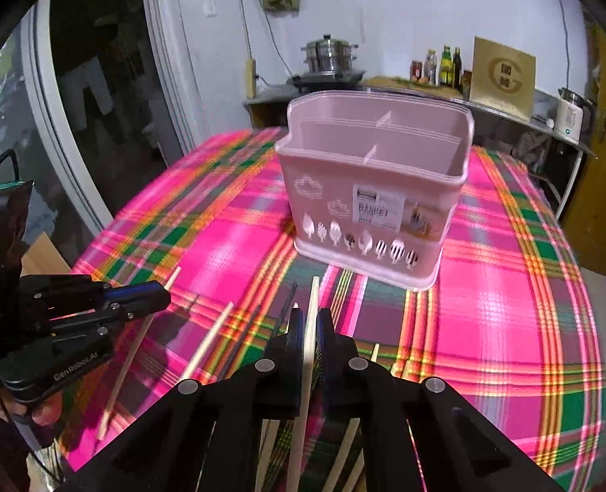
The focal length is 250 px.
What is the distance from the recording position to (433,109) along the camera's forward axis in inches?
6.75

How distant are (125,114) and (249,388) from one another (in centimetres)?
332.0

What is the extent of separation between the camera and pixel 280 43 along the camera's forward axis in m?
1.181

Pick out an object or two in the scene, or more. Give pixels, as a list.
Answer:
- white kettle [571,117]

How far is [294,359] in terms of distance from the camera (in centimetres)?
8.2

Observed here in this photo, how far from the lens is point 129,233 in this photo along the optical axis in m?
0.338

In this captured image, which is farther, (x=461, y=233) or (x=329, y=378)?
(x=461, y=233)

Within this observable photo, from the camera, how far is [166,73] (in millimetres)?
841

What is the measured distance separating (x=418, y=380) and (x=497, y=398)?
72 mm

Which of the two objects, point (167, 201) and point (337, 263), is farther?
point (167, 201)

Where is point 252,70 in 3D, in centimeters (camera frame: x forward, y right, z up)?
(106.4, -27.2, 94.5)

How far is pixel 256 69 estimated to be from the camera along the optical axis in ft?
3.661

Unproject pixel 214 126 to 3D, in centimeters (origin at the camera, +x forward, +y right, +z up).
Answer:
(107.2, -43.8, 59.5)

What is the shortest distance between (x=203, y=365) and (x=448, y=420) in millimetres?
185

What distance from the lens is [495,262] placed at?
0.202m

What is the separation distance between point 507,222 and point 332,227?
9.52 inches

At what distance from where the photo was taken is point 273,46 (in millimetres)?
1146

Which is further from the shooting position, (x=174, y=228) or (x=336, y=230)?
(x=174, y=228)
